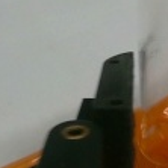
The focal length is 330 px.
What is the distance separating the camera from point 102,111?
0.076 metres

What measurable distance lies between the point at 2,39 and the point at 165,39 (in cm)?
16.0

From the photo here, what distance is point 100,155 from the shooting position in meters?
0.065

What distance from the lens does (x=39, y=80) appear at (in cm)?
19.9

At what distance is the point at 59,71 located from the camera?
0.663 ft

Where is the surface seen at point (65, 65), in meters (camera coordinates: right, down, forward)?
(-0.010, -0.011, 0.204)

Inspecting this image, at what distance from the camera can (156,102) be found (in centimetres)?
9.0

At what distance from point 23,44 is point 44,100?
0.152 ft

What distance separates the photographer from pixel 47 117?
18.4 centimetres

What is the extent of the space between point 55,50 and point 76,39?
1.6cm

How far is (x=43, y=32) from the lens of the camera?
0.223 meters

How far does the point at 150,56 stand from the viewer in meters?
0.083

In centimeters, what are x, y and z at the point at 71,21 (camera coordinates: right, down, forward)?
(-0.7, -4.3, 22.7)

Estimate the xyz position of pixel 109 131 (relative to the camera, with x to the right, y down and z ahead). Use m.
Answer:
(0.006, 0.011, 0.077)

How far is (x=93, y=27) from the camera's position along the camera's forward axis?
0.222 m

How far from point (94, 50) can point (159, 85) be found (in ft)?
0.413
